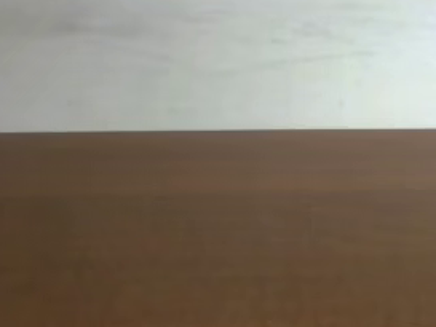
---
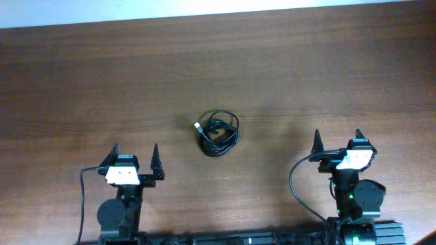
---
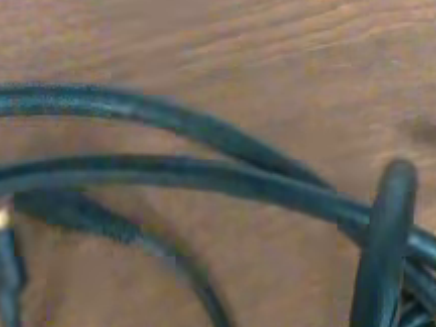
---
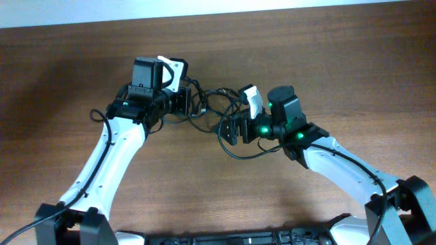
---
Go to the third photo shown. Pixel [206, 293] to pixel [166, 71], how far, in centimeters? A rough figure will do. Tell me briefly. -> About 9 centimetres, straight-line.
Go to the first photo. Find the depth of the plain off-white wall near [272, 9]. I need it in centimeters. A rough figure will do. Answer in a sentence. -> It's 57 centimetres away.
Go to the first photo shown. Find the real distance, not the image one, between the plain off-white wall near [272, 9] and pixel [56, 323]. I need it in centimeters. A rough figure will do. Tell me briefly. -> Roughly 39 centimetres.
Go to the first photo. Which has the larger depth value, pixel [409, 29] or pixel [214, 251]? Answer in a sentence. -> The farther one is pixel [409, 29].
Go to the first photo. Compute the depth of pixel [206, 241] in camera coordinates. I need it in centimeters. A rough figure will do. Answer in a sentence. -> It's about 43 centimetres away.
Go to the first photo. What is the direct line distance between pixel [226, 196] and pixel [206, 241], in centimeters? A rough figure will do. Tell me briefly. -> 7 centimetres
